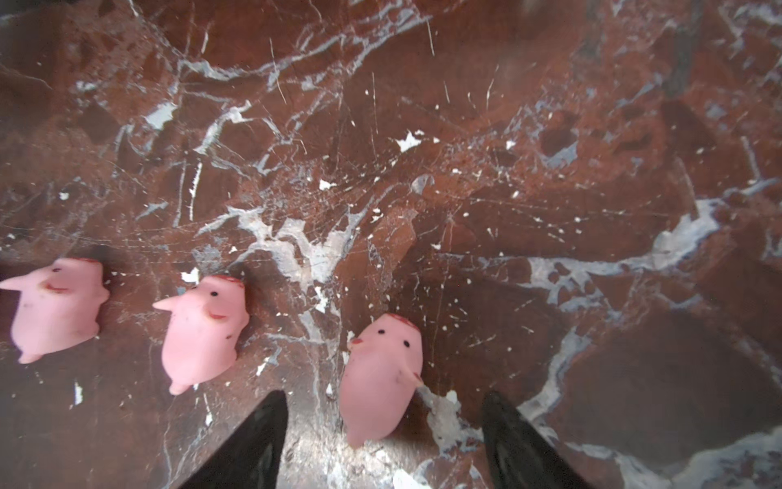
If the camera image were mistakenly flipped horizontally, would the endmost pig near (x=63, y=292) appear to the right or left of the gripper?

right

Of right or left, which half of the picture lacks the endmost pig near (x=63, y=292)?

right

